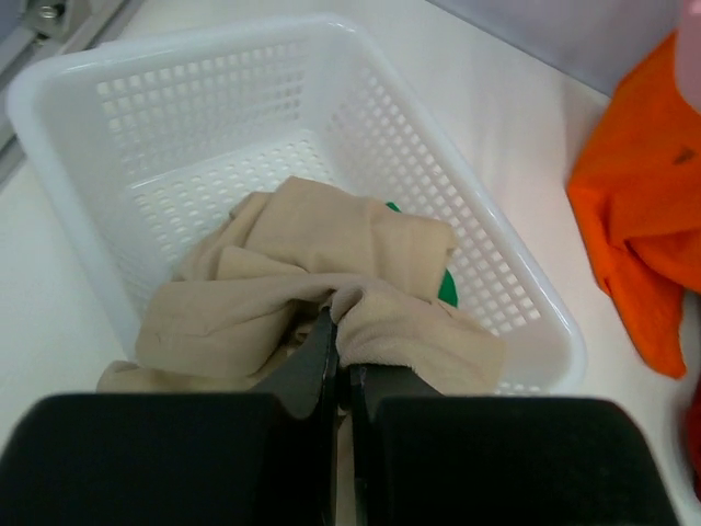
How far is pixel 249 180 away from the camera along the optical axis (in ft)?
1.253

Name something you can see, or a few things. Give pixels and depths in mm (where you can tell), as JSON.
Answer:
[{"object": "white perforated plastic basket", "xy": [220, 33], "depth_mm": 303}, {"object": "beige cotton t-shirt", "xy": [297, 264]}]

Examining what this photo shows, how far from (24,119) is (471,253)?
0.308 metres

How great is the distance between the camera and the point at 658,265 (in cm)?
46.8

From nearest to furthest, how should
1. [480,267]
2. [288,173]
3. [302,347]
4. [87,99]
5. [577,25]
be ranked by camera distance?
[302,347]
[87,99]
[480,267]
[288,173]
[577,25]

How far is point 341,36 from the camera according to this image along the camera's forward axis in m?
0.353

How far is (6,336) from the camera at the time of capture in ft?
0.922

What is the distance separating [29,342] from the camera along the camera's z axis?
0.284m

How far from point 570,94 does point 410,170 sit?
399 millimetres

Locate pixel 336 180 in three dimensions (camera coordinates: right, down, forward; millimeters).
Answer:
(-15, -83, 410)

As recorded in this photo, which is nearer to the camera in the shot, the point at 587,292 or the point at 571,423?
the point at 571,423

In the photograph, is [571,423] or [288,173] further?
[288,173]

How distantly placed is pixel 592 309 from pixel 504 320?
18.8 cm

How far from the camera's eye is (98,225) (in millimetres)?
247

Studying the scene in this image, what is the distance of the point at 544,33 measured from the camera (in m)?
0.604

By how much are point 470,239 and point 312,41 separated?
0.680ft

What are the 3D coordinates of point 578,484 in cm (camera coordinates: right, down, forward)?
(1.7, 1.6, 3.1)

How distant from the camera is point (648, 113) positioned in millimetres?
460
